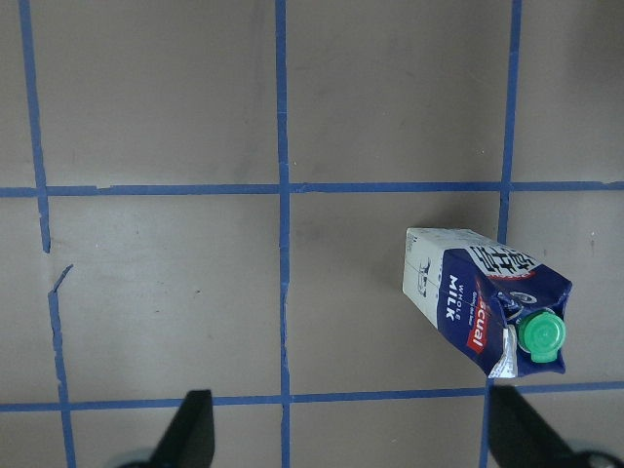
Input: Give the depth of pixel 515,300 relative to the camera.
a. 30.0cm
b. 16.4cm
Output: a
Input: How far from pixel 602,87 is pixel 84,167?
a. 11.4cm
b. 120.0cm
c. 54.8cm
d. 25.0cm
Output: c
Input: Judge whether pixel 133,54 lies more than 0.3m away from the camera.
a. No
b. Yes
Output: b
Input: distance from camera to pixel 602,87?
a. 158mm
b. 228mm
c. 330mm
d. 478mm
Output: d
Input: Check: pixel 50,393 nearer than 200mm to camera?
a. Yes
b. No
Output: b
